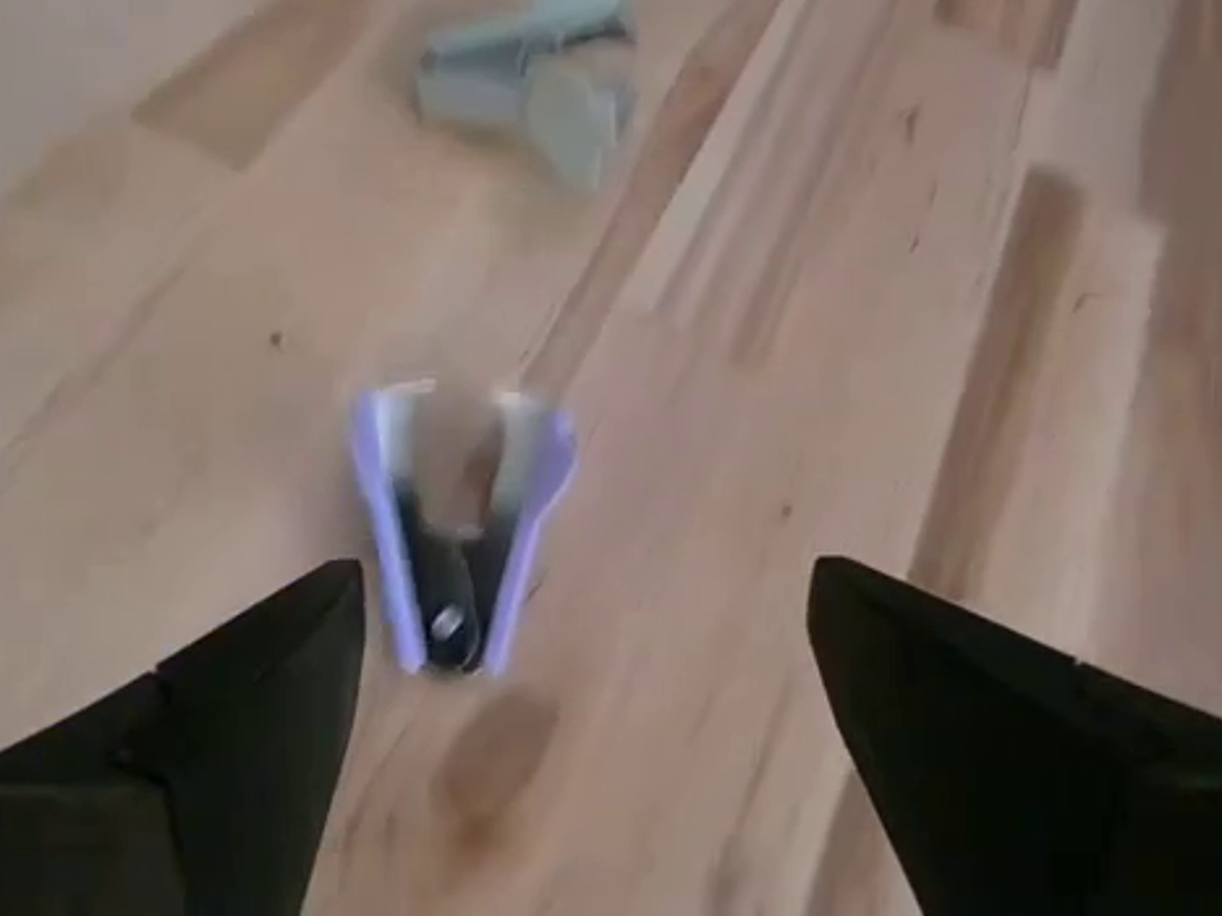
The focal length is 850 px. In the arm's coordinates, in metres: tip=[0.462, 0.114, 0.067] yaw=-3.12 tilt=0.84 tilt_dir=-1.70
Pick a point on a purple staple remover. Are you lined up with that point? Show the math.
Purple staple remover: pixel (446, 603)
Where the gripper would land if lowered vertically: (521, 687)
Gap right in the image ~ -0.017 m
Gap up in the image ~ 0.012 m
Image right, in the arm's axes = (cos(yaw), sin(yaw)) = (cos(-3.12), sin(-3.12)) = (-1.000, -0.022)
Image up, in the arm's axes = (-sin(yaw), cos(yaw)) = (0.022, -1.000)
Move = gap right * image right + gap up * image up = -0.017 * (-1.000, -0.022) + 0.012 * (0.022, -1.000) = (0.017, -0.012) m
New position = tip + move = (0.462, 0.114) + (0.017, -0.012) = (0.479, 0.102) m
Length of the move = sqrt(0.017**2 + (-0.012)**2) = 0.021 m
Lined up (within 0.02 m)? 0.021 >= 0.02, so no
